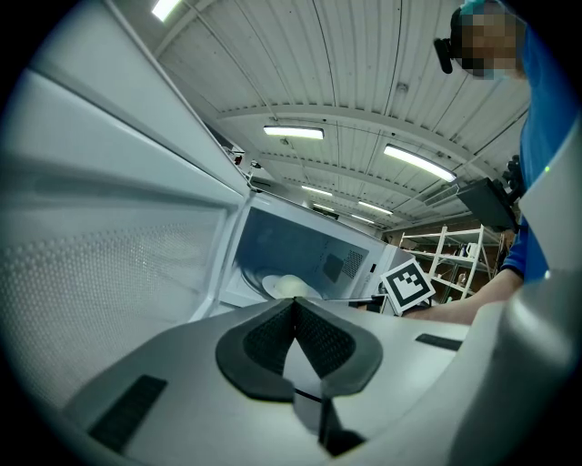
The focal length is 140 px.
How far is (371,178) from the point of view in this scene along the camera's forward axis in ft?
10.496

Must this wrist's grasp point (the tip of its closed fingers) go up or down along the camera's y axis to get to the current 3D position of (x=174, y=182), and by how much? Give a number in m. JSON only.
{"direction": "up", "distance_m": 0.080}

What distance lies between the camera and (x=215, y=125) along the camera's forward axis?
275.5 centimetres

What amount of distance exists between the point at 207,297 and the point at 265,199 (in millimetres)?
194

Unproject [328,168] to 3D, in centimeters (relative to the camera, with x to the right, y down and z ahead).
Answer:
(101.8, -176.3, 355.3)

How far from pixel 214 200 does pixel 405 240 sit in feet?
16.296

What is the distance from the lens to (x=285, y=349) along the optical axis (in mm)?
88

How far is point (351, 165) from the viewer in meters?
3.135

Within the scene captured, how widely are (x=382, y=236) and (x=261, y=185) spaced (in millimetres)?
4746

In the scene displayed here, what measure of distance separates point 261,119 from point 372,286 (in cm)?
340.3

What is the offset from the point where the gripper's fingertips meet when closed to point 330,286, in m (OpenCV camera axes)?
(0.110, 0.113, 0.287)

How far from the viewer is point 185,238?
105 millimetres

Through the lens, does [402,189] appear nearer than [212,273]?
No

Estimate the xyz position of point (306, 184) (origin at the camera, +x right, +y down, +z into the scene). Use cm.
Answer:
(49.8, -160.9, 444.9)

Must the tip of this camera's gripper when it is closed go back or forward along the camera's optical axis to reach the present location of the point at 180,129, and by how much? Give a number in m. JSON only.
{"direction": "back", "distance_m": 0.066}

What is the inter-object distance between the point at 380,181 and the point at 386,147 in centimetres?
181.0

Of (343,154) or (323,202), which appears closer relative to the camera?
(343,154)

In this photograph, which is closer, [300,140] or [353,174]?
[300,140]

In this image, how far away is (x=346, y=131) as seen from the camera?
2.071 meters

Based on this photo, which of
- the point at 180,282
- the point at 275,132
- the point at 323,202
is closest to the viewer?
the point at 180,282

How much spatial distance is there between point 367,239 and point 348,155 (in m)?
3.246

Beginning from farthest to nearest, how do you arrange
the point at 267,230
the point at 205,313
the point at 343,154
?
the point at 343,154 → the point at 267,230 → the point at 205,313

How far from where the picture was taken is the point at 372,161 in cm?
260.9

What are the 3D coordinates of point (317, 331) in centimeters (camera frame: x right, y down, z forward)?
(1.6, 6.4, 7.6)

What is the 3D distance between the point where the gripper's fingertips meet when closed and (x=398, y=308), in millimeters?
155

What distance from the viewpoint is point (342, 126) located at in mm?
1995

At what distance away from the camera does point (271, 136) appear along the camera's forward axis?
3023 mm
